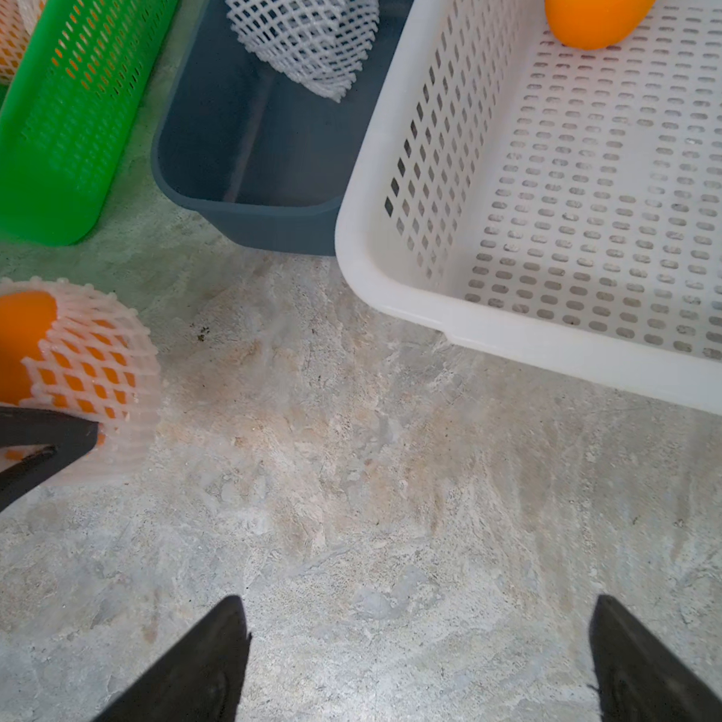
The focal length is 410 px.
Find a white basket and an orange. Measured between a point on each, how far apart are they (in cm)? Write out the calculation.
White basket: at (697, 216), depth ≈ 25.5 cm
Orange: at (588, 23), depth ≈ 27.2 cm
Gap in the image plane ≈ 14.1 cm
Depth gap = 27.2 − 25.5 = 1.7 cm
Straight-line distance = √(gap in the image plane² + depth gap²) = √(14.1² + 1.7²) = 14.2 cm
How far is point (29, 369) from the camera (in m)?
0.18
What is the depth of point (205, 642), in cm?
7.6
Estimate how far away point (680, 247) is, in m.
0.25
